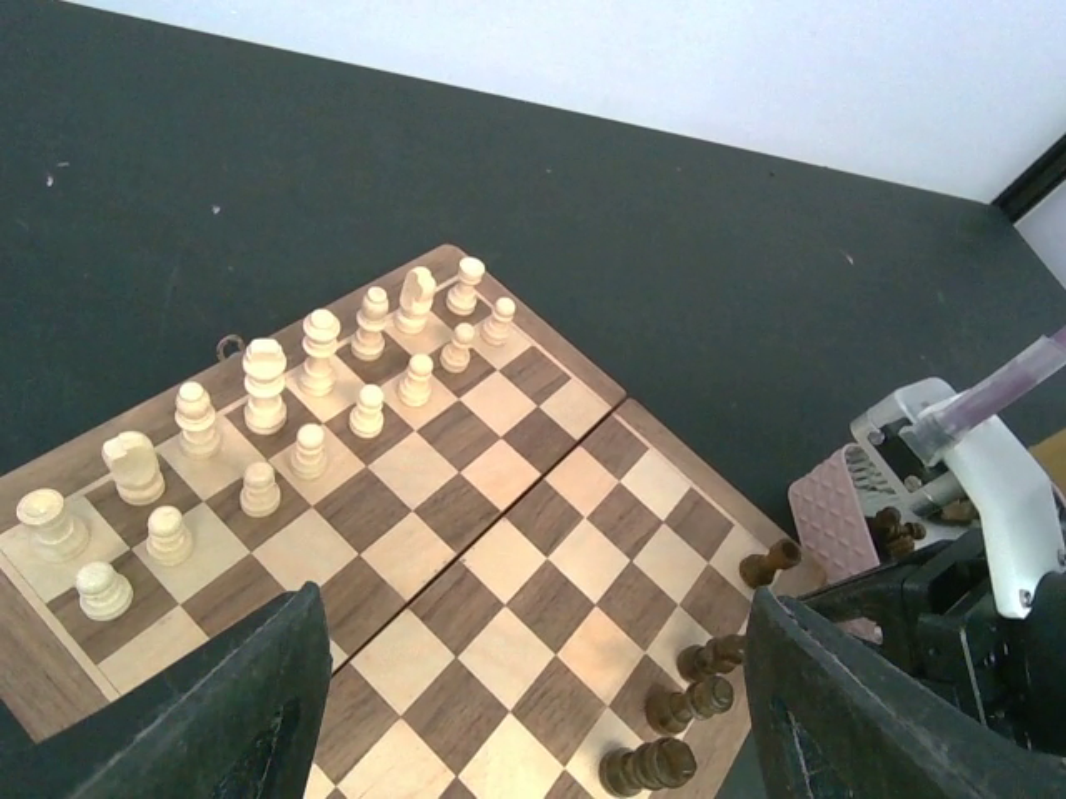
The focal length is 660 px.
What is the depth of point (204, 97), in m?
0.443
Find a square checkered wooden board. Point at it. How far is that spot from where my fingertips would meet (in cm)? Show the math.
Where the fingertips would meet: pixel (539, 629), depth ≈ 9.6 cm
Square checkered wooden board: pixel (405, 498), depth ≈ 29.4 cm
Ahead = object depth - fingertip depth = 29.4 - 9.6 = 19.8 cm
Right of the fingertips ≈ -5.9 cm
Down from the fingertips ≈ 0.9 cm
Straight-line distance = √(ahead² + right² + down²) = √(19.8² + (-5.9)² + 0.9²) = 20.7 cm
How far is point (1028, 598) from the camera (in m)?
0.202
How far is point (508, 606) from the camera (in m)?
0.280
